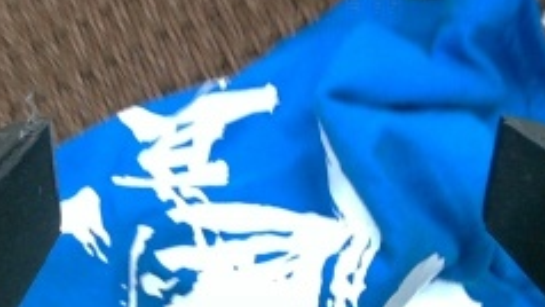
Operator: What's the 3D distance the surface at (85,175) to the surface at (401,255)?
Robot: About 97 mm.
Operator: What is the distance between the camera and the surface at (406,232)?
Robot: About 112 mm.
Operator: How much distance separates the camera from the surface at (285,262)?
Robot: About 114 mm.
